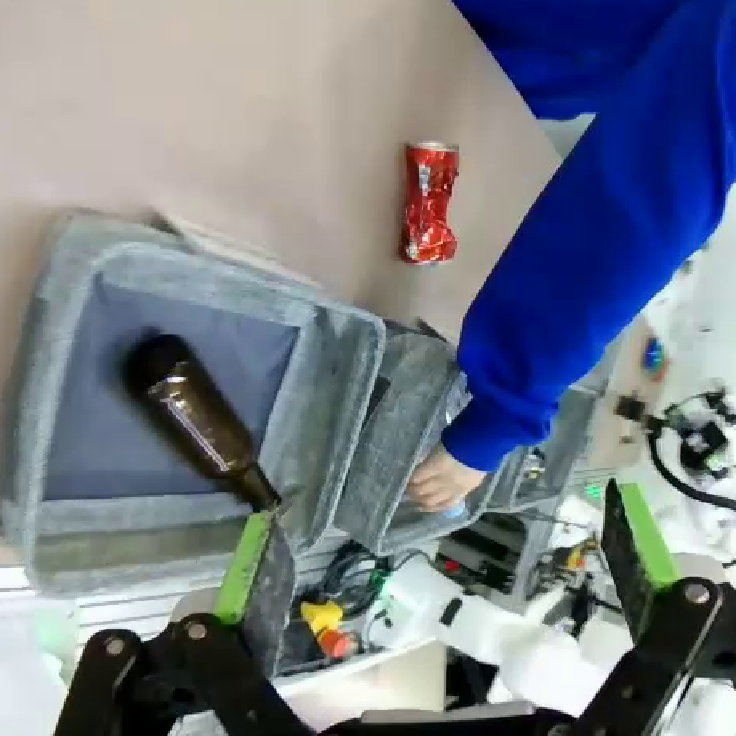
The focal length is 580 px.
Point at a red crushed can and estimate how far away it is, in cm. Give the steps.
Position in the image: (428, 204)
Endpoints: (428, 143), (428, 263)
Apparent size = 263 - 143 = 120 px
Physical size ≈ 12.1 cm
Depth = focal length · physical size / apparent size = 580 · 12.1 / 120 = 58.5 cm
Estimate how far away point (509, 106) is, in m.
0.69
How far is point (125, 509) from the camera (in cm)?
39.7
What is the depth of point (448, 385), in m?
0.54
